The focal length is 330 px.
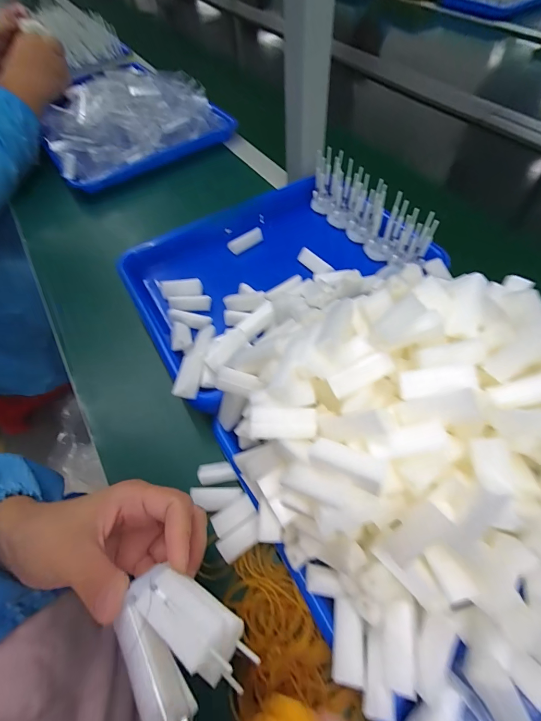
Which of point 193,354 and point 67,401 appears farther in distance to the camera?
point 67,401

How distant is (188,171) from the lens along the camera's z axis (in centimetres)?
62.0

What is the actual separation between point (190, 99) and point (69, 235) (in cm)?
36.2

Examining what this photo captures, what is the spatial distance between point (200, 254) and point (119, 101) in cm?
43.2

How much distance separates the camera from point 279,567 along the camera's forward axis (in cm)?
27.2

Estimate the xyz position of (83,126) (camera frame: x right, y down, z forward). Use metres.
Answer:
(-0.342, -0.427, 0.614)

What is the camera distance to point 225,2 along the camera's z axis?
4.328ft

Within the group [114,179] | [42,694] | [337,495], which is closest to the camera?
[337,495]

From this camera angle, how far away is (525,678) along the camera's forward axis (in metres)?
0.193

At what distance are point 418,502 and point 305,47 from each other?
1.562 feet

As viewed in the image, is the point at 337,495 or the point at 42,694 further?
the point at 42,694

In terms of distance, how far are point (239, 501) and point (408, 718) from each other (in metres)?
0.175

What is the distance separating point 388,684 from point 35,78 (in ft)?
3.622

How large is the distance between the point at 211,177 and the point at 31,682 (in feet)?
2.218

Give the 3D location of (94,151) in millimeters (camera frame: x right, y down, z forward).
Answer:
(-313, -372, 598)

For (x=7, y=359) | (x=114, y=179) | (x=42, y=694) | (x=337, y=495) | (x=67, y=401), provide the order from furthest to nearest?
(x=67, y=401), (x=7, y=359), (x=114, y=179), (x=42, y=694), (x=337, y=495)

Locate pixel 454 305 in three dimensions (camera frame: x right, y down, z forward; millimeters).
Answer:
(137, -41, 247)

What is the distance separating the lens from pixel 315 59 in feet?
1.281

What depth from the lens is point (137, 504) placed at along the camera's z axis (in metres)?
0.222

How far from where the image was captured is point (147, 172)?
615 millimetres

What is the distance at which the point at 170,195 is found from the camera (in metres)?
0.618

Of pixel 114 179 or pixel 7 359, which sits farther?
pixel 7 359

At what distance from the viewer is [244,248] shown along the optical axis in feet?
1.467
